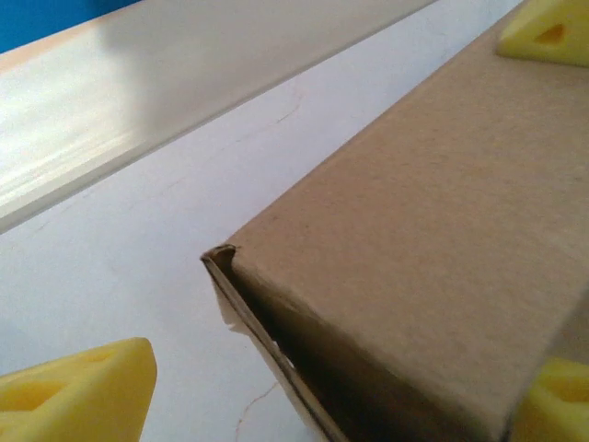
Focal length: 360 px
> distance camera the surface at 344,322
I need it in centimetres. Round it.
About 6 centimetres from the camera.
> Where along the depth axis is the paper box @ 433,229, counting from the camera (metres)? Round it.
0.06 metres from the camera.
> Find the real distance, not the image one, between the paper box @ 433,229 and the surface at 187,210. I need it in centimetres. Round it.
Straight line: 29 centimetres.
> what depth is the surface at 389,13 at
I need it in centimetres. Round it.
Roughly 55 centimetres from the viewpoint.
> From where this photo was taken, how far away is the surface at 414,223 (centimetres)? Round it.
7 centimetres.
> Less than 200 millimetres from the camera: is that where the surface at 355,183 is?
Yes.
